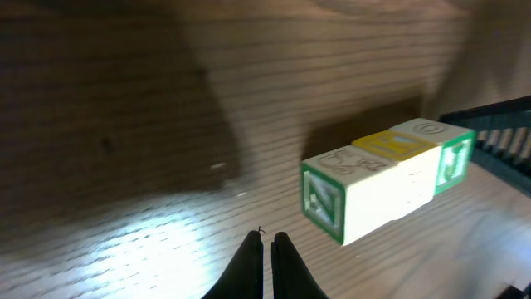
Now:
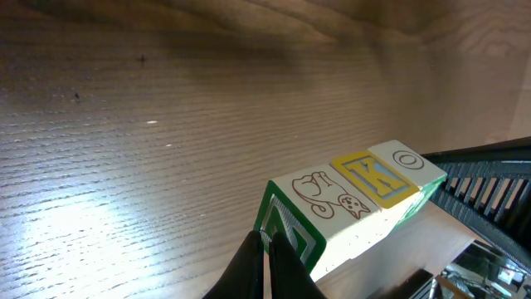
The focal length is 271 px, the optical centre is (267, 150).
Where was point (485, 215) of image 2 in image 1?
moved
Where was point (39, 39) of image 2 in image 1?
[37, 54]
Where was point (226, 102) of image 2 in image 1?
[319, 122]
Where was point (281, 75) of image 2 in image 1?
[392, 74]
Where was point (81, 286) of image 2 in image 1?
out of view
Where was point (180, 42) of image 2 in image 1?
[258, 37]
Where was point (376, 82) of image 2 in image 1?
[503, 69]
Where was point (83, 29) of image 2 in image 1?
[108, 29]
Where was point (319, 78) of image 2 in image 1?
[437, 72]
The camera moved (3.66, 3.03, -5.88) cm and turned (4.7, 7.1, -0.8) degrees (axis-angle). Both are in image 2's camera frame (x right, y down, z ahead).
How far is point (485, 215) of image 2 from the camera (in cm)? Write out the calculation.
Match in image 1: it moved, so can't triangulate
Estimated depth: about 13.5 cm
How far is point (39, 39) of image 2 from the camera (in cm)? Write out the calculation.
Match in image 1: (37, 54)
Lens distortion: small
Without the rotation = (37, 54) rotated by (-4.7, -7.1, 0.8) degrees = (-19, 65)
Shift in x = -19 - 39 = -58 px
Pixels from centre = -19 - 267 = -286 px
Depth = (focal length * move right - pixels from centre * move ahead) / shift = (271 * 3.66 - (-286) * (-5.88)) / (-58) = (991.86 - 1681.68) / (-58) = -689.82 / (-58) = 11.9 cm
